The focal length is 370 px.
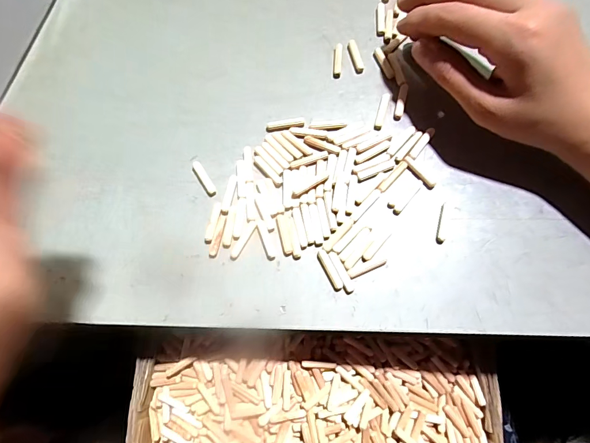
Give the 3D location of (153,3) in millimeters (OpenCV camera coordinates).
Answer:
(-130, -200, 342)

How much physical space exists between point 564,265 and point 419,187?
108 mm

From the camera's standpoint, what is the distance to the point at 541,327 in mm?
240

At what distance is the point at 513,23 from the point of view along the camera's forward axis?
20.7 cm

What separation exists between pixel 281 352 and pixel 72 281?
0.169 meters

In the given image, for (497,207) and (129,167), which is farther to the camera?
(129,167)

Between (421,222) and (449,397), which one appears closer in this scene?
(421,222)

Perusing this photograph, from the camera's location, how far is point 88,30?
323 mm

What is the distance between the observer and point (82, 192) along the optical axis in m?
0.281

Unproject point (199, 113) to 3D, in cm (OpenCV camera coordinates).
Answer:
(-7.8, -8.8, 30.3)

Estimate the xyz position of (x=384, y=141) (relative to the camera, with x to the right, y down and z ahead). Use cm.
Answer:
(6.8, -6.0, 28.1)

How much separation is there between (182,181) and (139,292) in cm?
8.6

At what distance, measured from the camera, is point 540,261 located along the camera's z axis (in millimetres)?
252

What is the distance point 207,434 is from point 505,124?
1.057ft

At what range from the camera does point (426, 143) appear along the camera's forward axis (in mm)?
278

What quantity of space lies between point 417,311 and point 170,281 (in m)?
0.170

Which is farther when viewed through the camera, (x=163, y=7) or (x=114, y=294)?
(x=163, y=7)

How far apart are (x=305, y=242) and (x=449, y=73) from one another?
0.148m

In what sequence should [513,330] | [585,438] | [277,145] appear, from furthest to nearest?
[585,438] > [277,145] > [513,330]

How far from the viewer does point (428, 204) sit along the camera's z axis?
0.266 m

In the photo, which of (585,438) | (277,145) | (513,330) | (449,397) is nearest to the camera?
(513,330)

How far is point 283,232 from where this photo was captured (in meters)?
0.265

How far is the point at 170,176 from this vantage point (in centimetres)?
28.4
